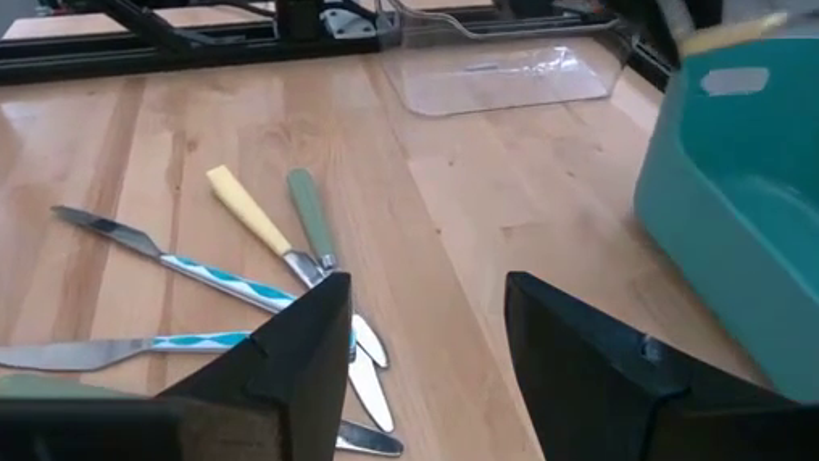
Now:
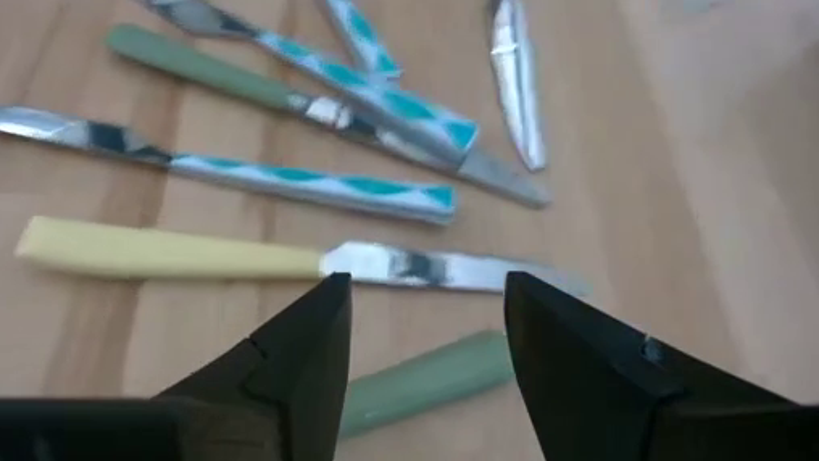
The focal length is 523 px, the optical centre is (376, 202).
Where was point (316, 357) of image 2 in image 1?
on the gripper
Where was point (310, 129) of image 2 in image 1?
hidden
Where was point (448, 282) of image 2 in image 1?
out of view
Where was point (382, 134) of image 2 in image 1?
hidden
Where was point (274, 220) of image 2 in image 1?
out of view
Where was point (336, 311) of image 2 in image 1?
on the gripper
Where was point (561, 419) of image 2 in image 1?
on the gripper
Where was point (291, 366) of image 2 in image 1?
on the gripper
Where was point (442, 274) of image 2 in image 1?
out of view
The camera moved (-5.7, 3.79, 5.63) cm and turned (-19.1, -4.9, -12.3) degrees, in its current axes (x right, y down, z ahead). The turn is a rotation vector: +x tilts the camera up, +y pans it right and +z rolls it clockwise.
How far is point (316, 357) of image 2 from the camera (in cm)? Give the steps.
In image 1: it moves with the camera, so can't triangulate
Depth by eye ≈ 7.2 cm
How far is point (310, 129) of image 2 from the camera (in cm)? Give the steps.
In image 1: hidden, so can't triangulate
Depth by eye ≈ 23.3 cm
